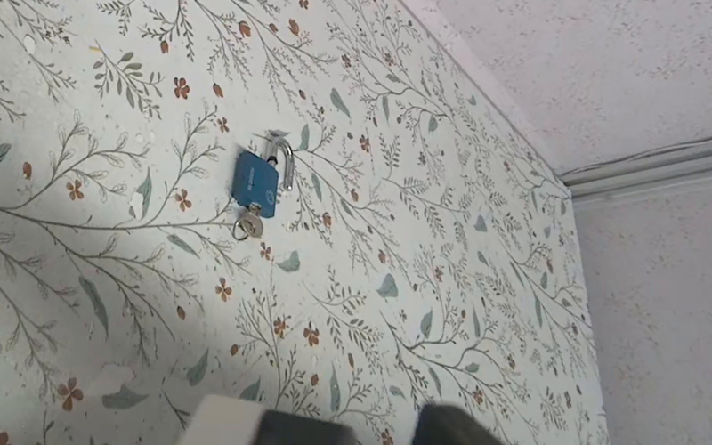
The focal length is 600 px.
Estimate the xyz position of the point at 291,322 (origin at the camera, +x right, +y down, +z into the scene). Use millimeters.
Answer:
(-51, 68, 470)

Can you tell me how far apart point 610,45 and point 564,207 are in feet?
0.778

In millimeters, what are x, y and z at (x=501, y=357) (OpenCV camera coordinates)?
(131, 121, 739)

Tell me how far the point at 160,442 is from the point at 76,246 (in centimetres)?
11.5

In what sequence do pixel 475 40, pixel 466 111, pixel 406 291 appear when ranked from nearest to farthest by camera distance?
pixel 406 291 < pixel 466 111 < pixel 475 40

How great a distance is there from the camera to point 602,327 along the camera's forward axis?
39.94 inches

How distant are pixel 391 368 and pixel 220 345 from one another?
197 mm

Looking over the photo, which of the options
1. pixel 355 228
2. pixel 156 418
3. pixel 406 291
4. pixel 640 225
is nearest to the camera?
pixel 156 418

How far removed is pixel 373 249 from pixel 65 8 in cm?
34.4

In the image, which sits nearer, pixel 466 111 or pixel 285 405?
pixel 285 405

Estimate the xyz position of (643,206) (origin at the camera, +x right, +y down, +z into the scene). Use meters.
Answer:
(0.379, -0.036, 1.058)

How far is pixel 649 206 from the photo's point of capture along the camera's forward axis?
1.055m

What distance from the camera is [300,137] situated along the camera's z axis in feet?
1.738

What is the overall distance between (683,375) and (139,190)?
31.08 inches

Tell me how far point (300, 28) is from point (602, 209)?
2.162 feet

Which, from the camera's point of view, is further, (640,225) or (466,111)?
(640,225)

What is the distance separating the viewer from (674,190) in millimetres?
1048

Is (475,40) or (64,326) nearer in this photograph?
(64,326)

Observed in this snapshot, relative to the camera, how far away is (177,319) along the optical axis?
0.378 m

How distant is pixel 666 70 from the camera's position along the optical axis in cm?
92.5

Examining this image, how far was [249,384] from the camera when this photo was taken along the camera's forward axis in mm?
422

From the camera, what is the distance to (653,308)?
100.0 centimetres

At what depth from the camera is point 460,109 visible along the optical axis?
0.820 metres
